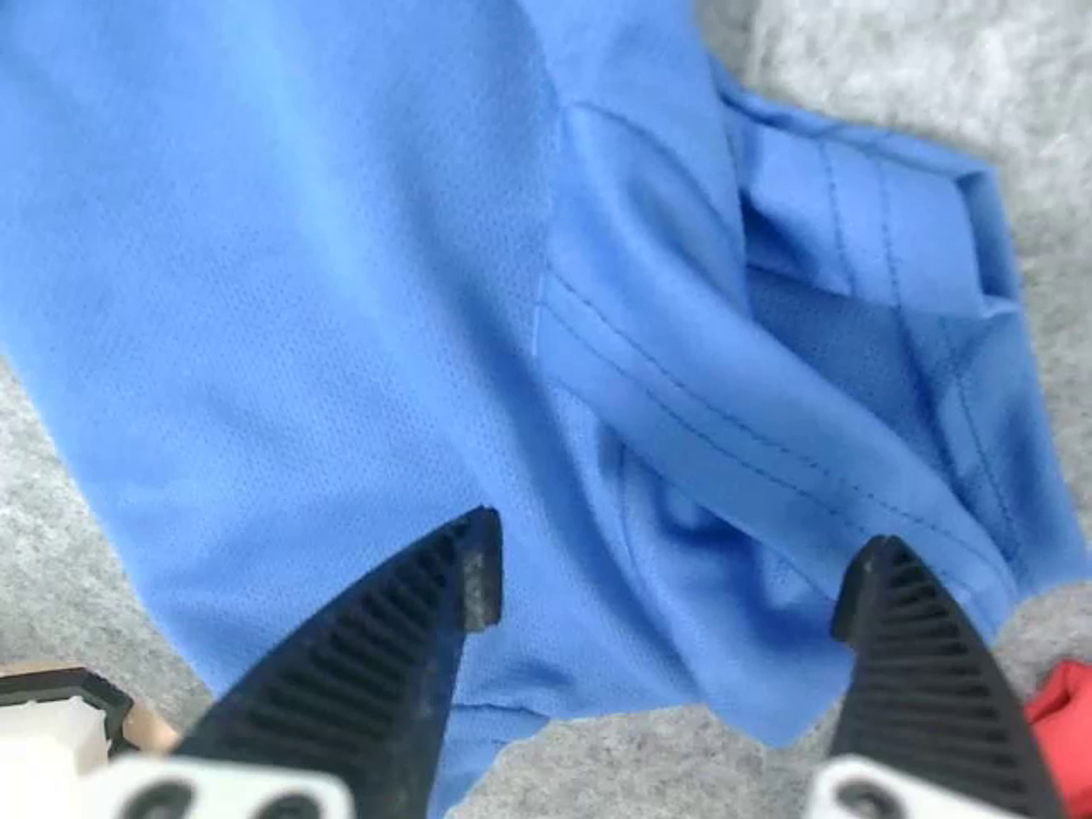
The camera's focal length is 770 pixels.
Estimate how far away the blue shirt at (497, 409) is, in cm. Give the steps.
Physical span: about 20.3 cm
Edge pixels: (38, 409), (1043, 409)
Span in pixels = 1043 - 38 = 1005 px
Depth = focal length * physical span / span in pixels = 770 * 20.3 / 1005 = 15.6 cm
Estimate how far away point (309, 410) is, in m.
0.159
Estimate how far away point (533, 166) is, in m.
0.131
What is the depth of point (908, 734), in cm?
8.4
